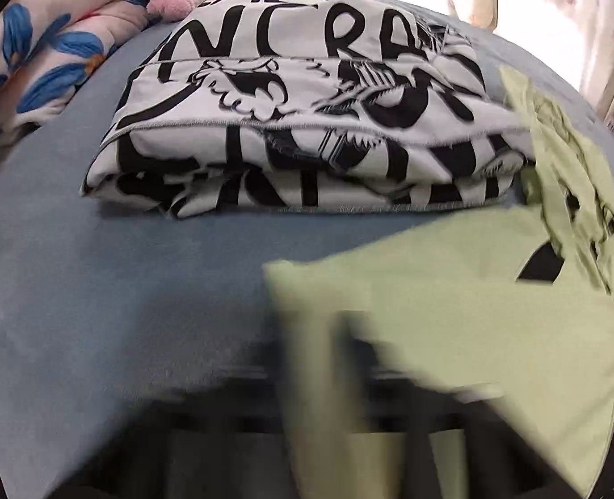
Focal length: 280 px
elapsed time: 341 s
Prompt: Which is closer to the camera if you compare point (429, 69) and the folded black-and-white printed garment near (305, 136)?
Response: The folded black-and-white printed garment near (305, 136)

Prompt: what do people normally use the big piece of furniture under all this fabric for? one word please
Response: sleeping

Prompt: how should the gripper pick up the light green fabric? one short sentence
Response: pinch it gently by an edge or corner and lift slowly so it doesn't snag.

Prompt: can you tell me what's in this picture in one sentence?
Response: a folded black-and-white printed cloth and a light green piece of fabric are lying on a blue surface that looks like a bed, with some floral fabric in the top left corner.

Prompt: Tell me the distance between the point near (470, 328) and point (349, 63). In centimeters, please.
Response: 19.8 centimetres

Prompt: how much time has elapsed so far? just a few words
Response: 341 seconds

